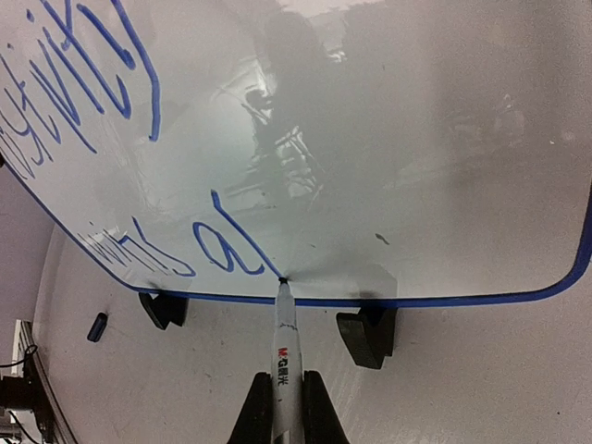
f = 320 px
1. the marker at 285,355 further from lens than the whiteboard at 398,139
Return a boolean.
True
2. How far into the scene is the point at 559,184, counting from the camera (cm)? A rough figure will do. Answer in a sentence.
The z-distance from the camera to the point at 559,184 is 7 centimeters.
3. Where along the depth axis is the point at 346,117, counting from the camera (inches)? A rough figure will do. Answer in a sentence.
The point at 346,117 lies at roughly 3 inches from the camera.
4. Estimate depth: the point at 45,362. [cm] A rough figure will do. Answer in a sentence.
The estimated depth of the point at 45,362 from the camera is 41 centimeters.
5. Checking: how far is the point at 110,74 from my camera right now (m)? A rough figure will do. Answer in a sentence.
The depth of the point at 110,74 is 0.09 meters.
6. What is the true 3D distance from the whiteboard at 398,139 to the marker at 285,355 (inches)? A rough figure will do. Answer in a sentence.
Measured in 3D, the distance from the whiteboard at 398,139 to the marker at 285,355 is 3 inches.
